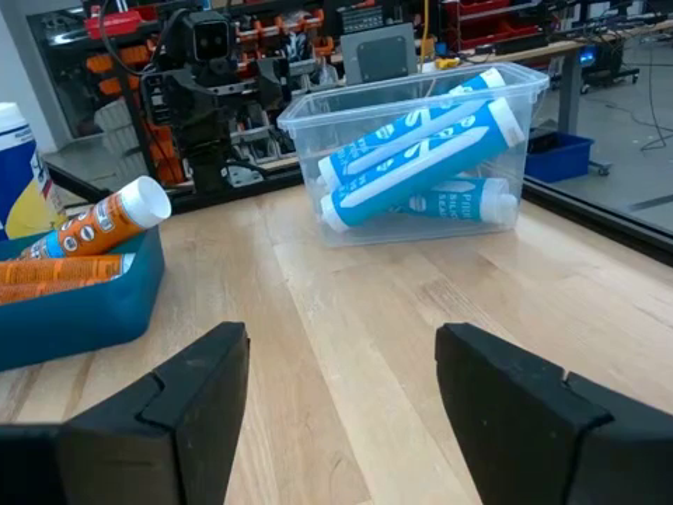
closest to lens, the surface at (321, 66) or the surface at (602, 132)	the surface at (321, 66)
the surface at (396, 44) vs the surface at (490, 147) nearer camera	the surface at (490, 147)
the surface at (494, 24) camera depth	3.83 m
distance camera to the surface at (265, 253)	0.53 m
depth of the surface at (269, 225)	0.61 m
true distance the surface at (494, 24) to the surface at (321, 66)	2.25 m
